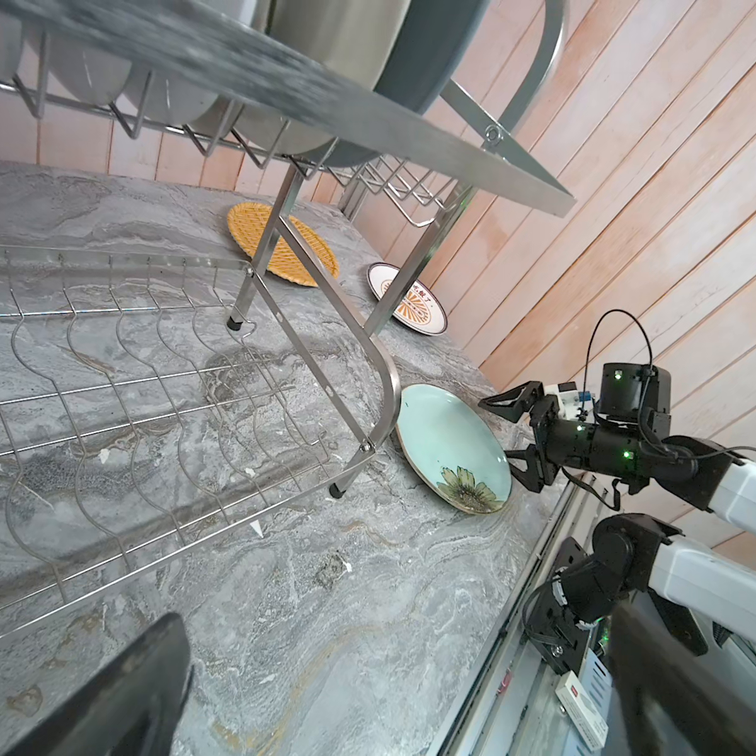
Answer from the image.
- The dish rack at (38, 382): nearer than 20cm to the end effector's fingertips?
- no
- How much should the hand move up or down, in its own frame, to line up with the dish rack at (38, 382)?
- 6.3cm down
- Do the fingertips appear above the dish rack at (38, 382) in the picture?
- no
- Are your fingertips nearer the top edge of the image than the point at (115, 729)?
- yes
